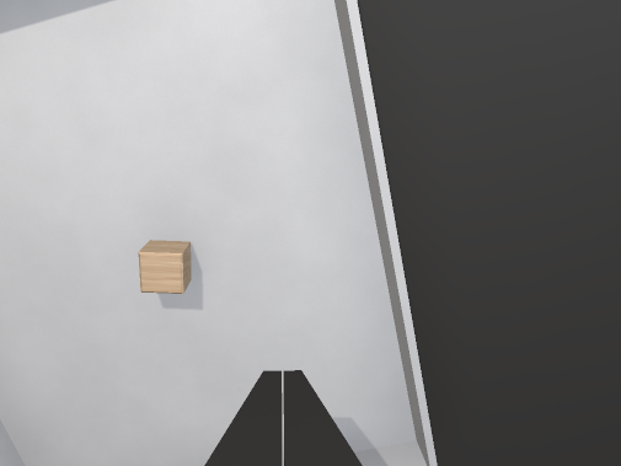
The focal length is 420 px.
What's the distance from my viewpoint to the tray at (108, 157) in metres?

0.212m

What's the distance from my viewpoint to the spot at pixel (217, 15) in metres?

0.198m

What's the distance from my viewpoint to the cube at (165, 267) in metres?

0.207m

What's the distance from my viewpoint to the spot at pixel (134, 128) in metres?

0.209m

What's the distance from my viewpoint to the spot at pixel (36, 368) in metres?

0.242m

What's the distance from my viewpoint to the spot at pixel (237, 375) in metres?

0.253m

